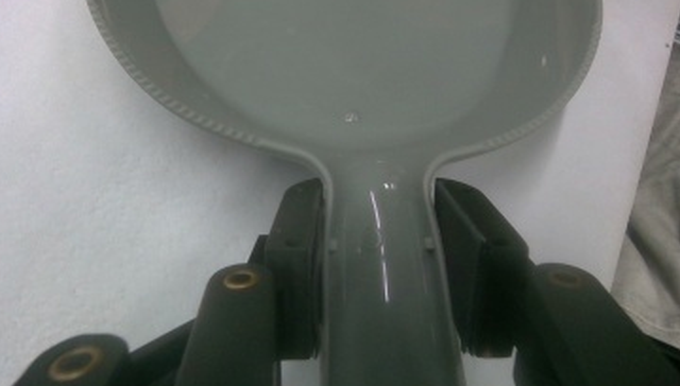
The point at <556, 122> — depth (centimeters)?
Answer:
16.1 cm
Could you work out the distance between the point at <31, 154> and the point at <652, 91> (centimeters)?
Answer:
23.8 cm
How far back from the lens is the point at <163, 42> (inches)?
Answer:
5.5 in
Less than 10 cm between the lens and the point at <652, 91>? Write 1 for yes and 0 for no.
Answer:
0
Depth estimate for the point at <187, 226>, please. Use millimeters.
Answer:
127 mm
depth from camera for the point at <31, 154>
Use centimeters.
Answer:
13.0 cm
